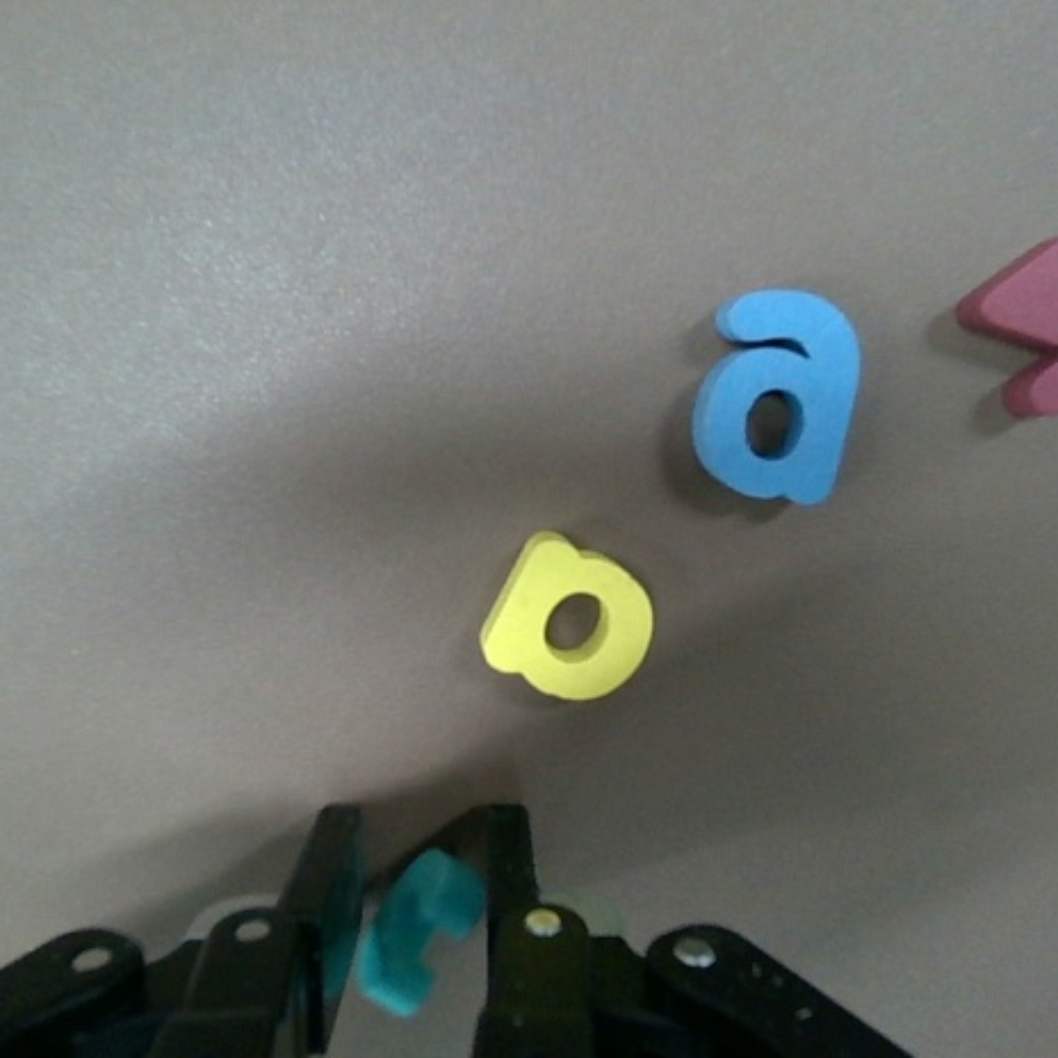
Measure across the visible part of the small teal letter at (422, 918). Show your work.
Physical span ~ 2.7 cm
Opposite edges: (367, 999), (463, 860)
Span in the image = sqrt((463 - 367)**2 + (999 - 860)**2) = 169 px
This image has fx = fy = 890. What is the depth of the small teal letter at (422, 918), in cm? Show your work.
Distance from the camera = focal length * physical span / span in the image = 890 * 2.7 / 169 = 14.2 cm
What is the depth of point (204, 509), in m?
0.149
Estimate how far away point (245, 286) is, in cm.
14.3
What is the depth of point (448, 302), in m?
0.146
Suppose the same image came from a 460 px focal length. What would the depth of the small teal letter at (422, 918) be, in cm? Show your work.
Distance from the camera = focal length * physical span / span in the image = 460 * 2.7 / 169 = 7.3 cm
